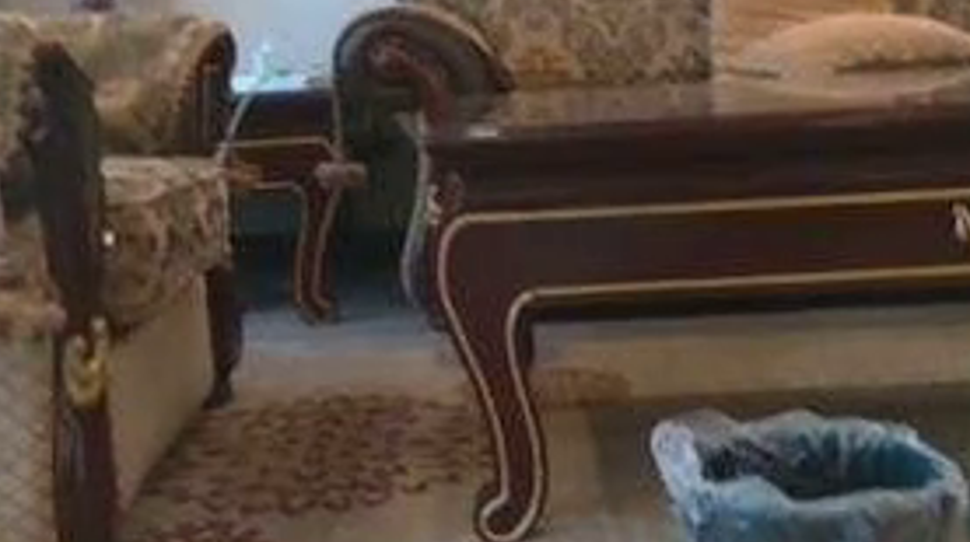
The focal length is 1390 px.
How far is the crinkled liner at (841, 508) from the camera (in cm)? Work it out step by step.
Real span ≈ 22.4 cm
Edge pixels: (674, 508), (968, 508)
Span in the image = 968 − 674 = 294 px
Depth = focal length × real span ÷ span in the image = 1390 × 22.4 ÷ 294 = 105.9 cm
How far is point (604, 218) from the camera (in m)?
1.616
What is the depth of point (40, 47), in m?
1.388
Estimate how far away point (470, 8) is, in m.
3.315
